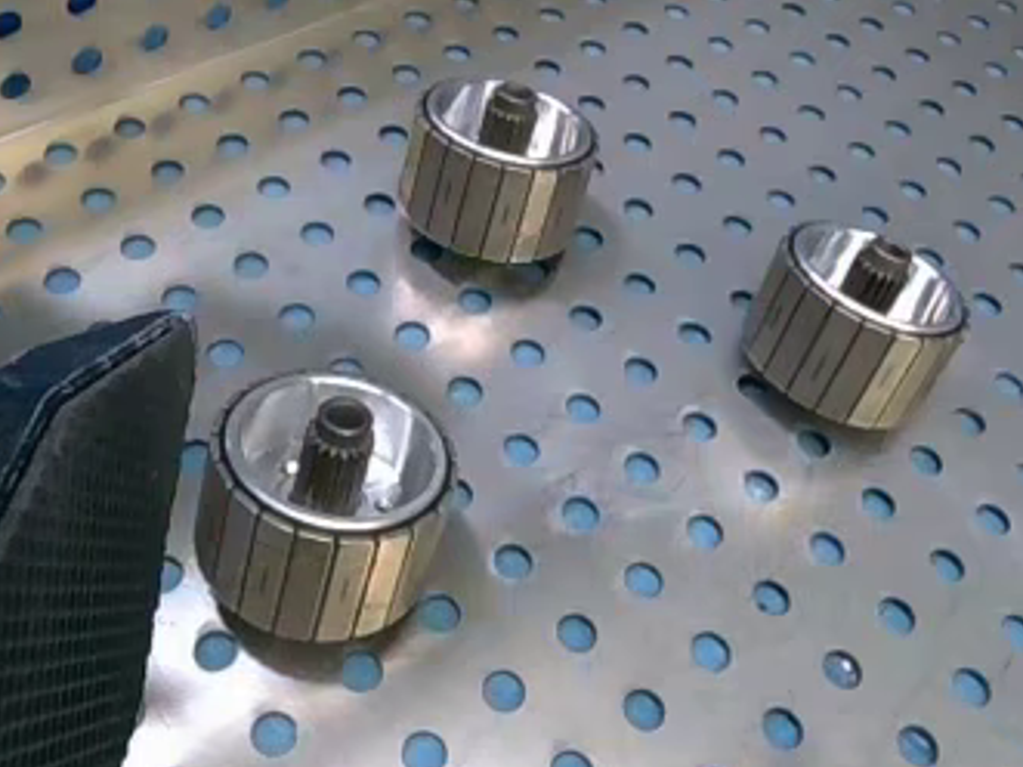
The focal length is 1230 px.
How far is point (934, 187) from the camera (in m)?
0.274
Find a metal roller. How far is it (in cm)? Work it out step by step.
Position in the image: (857, 320)
Opposite edges: (762, 281), (939, 370)
Size in pixels = √((939 - 762)² + (370 - 281)²) = 198 px
True size ≈ 3.3 cm
Depth = focal length · true size / size in pixels = 1230 · 3.3 / 198 = 20.5 cm
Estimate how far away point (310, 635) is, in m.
0.175
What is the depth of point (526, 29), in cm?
29.1
